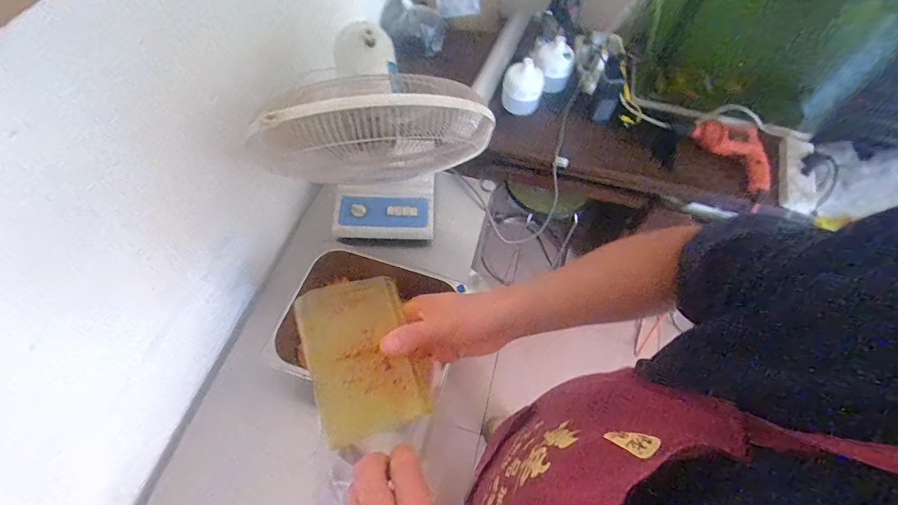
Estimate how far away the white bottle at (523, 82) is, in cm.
106.4
